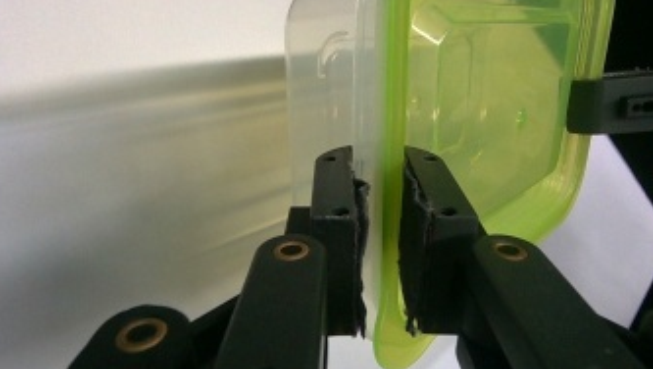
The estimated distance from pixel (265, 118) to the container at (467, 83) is 0.100 metres.
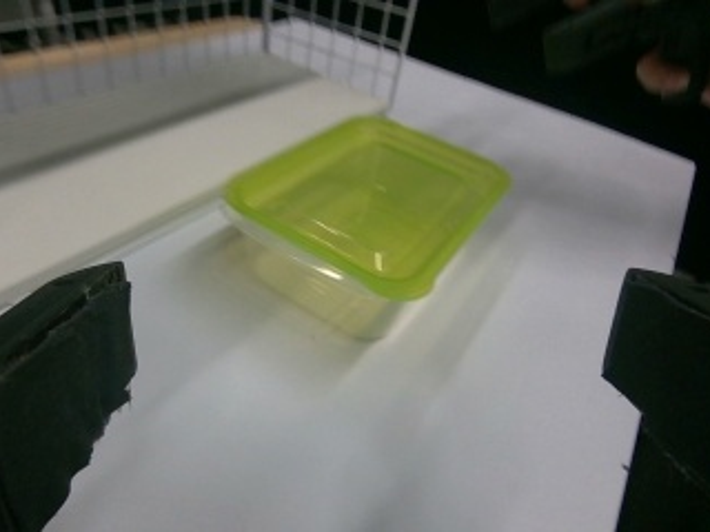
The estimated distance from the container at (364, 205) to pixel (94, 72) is 0.263 metres.
